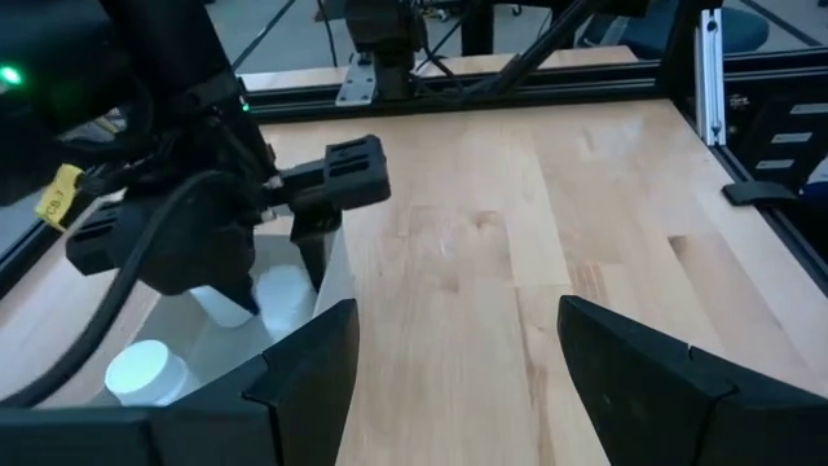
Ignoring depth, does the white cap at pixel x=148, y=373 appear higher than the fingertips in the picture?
No.
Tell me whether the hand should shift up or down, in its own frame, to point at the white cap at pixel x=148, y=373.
You'd move down.
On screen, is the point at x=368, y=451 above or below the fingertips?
In the image, the point at x=368, y=451 is below the fingertips.
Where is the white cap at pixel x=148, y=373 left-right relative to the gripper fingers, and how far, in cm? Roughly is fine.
About 13 centimetres left.
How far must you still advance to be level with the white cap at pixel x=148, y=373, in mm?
Around 62 millimetres forward.
